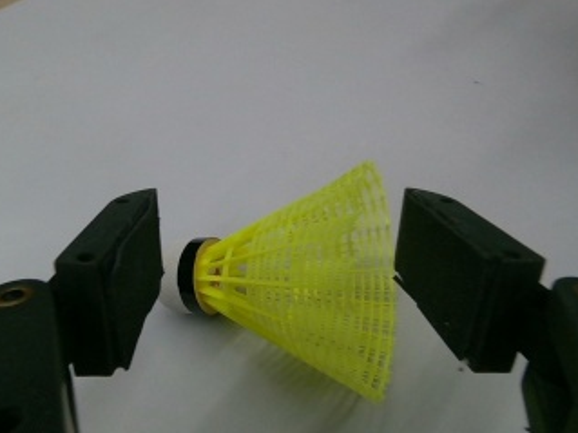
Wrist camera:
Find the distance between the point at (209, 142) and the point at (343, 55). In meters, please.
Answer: 0.106 m.
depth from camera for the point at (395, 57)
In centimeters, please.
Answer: 24.1 cm.
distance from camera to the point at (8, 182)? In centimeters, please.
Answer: 19.3 cm.
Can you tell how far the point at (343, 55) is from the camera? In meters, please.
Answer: 0.247 m.
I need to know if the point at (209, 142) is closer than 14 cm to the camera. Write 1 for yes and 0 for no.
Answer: 0
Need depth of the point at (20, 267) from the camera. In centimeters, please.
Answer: 16.0 cm.
